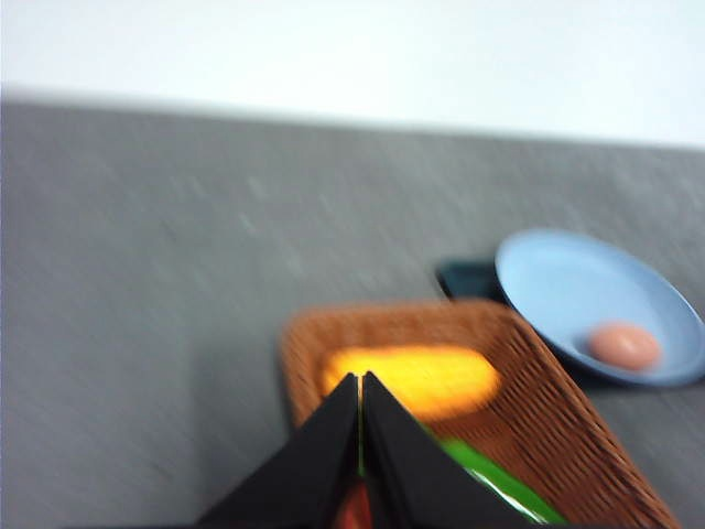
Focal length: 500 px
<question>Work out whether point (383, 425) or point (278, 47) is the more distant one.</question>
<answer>point (278, 47)</answer>
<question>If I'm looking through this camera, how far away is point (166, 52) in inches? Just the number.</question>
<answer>26.5</answer>
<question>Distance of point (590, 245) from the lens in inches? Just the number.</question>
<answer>23.2</answer>
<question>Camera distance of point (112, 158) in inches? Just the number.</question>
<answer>23.2</answer>
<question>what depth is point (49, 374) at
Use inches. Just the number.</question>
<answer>13.9</answer>
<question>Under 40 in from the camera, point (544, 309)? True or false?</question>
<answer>true</answer>
